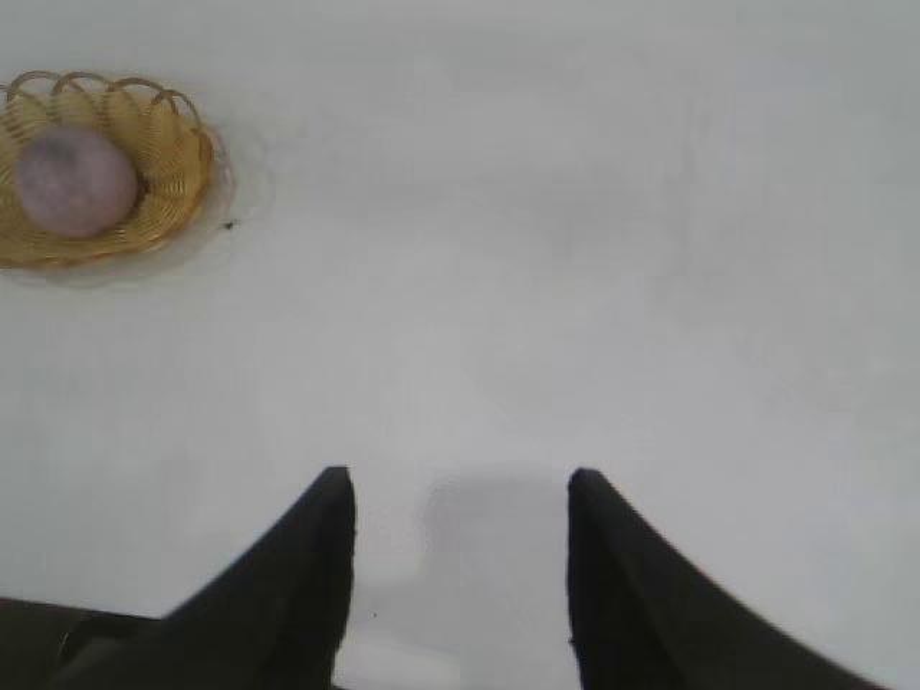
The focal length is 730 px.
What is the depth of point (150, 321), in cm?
44.7
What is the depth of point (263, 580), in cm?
8.5
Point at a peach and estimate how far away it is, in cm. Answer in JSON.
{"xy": [75, 178], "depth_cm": 41.4}
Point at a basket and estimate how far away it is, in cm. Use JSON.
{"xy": [173, 160], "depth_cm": 45.6}
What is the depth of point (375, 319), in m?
0.441
